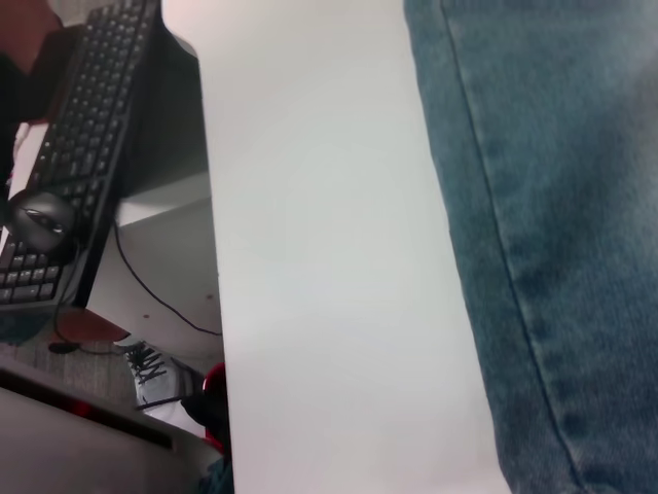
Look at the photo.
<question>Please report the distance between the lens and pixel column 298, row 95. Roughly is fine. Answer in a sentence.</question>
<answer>In camera coordinates, pixel column 298, row 95 has a depth of 14 inches.</answer>
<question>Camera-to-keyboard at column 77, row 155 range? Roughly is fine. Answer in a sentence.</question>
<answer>In this image, the depth of the keyboard at column 77, row 155 is roughly 28 inches.</answer>
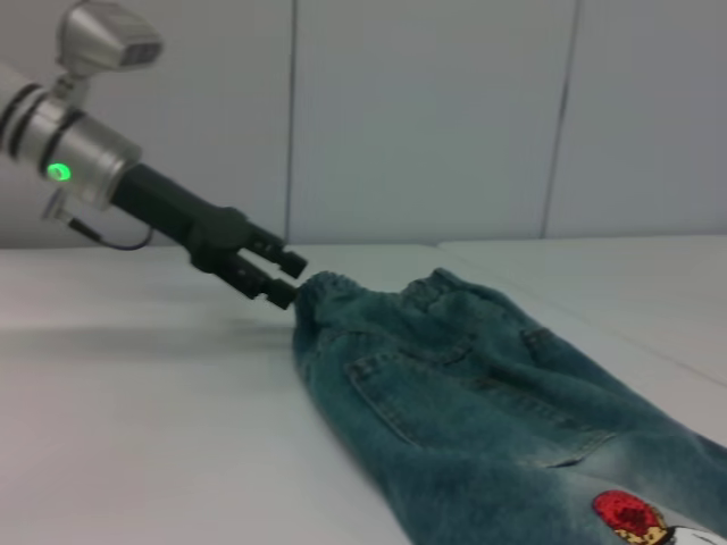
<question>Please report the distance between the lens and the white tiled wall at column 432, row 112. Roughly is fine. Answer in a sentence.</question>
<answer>In camera coordinates, the white tiled wall at column 432, row 112 has a depth of 34 inches.</answer>
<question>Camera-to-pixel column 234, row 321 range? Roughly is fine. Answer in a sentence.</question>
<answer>In this image, the depth of pixel column 234, row 321 is roughly 23 inches.</answer>
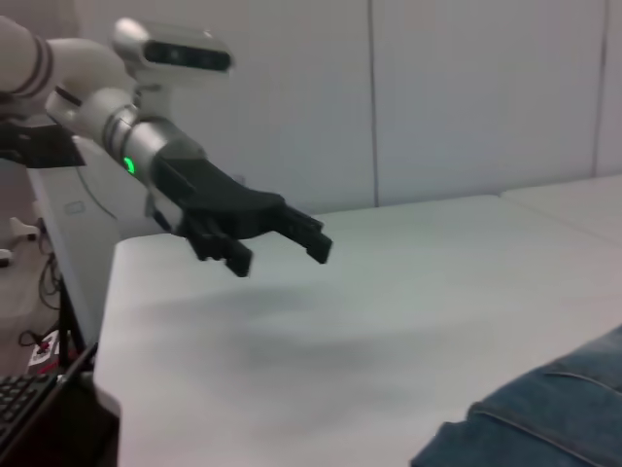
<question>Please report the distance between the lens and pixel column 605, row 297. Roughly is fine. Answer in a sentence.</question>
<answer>In camera coordinates, pixel column 605, row 297 has a depth of 22 inches.</answer>
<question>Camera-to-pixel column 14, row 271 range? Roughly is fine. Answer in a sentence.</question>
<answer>In this image, the depth of pixel column 14, row 271 is roughly 113 inches.</answer>
